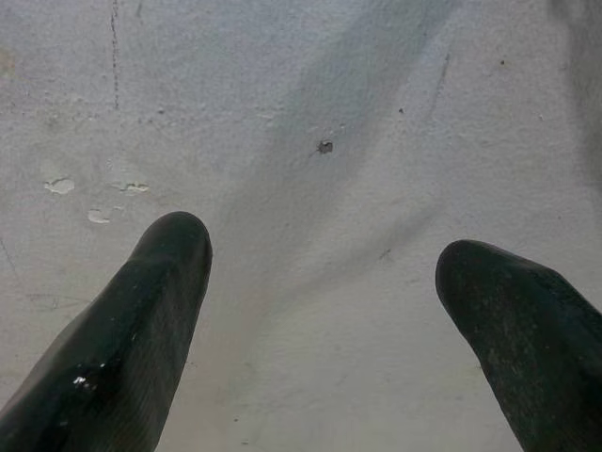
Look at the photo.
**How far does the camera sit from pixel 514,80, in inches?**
7.4 in

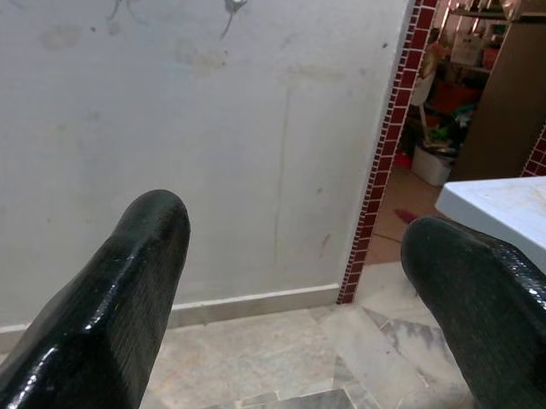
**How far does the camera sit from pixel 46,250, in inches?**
36.1 in

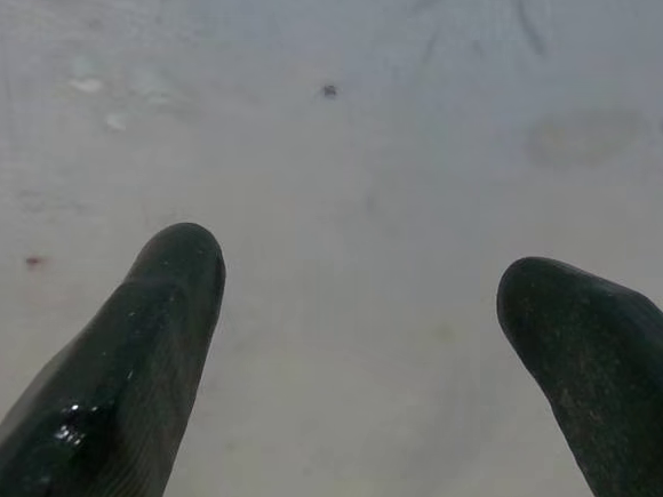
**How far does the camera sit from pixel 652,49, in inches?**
11.5 in

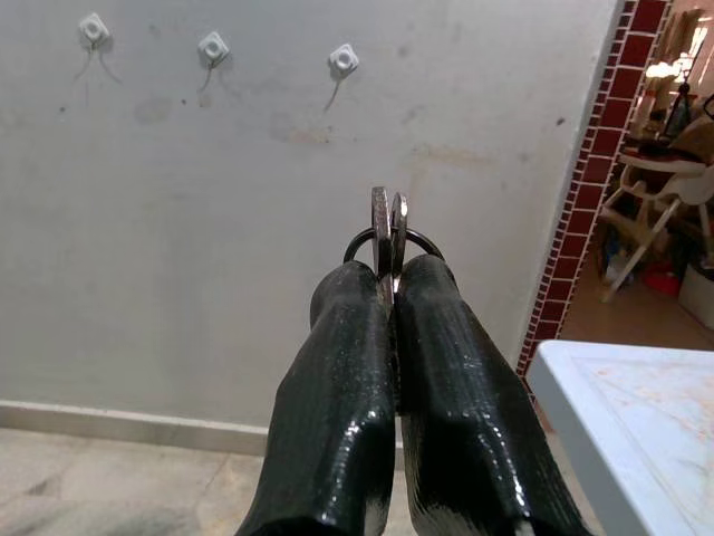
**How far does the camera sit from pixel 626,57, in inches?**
30.0 in

